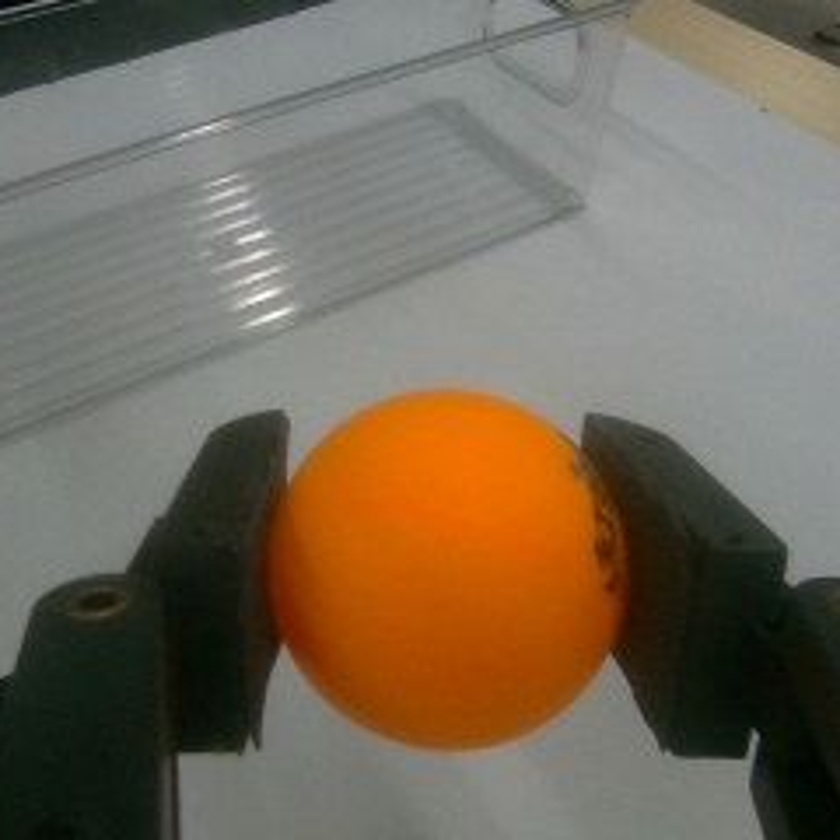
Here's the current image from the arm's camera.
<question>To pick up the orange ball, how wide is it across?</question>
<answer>about 3.4cm</answer>
